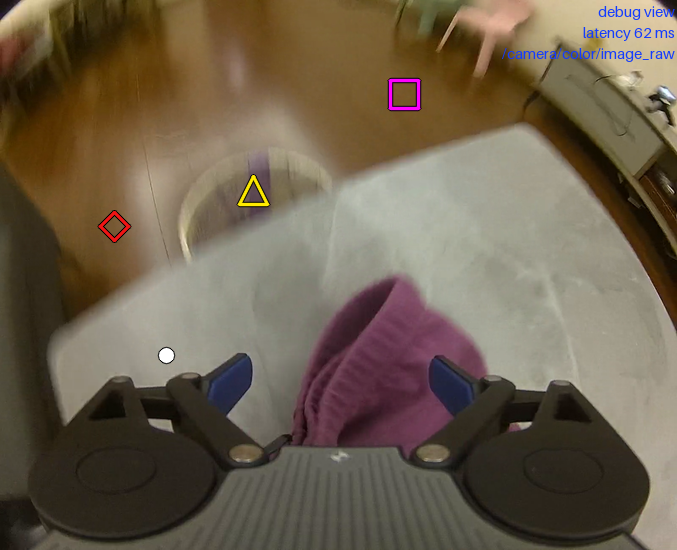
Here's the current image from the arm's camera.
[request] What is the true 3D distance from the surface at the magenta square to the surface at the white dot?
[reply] 130.6 centimeters
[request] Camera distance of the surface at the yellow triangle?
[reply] 58.3 centimeters
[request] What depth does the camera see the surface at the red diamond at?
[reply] 83.6 centimeters
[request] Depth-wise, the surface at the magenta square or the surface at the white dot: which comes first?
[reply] the surface at the white dot
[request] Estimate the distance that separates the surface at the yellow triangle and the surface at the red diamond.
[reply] 63.3 centimeters
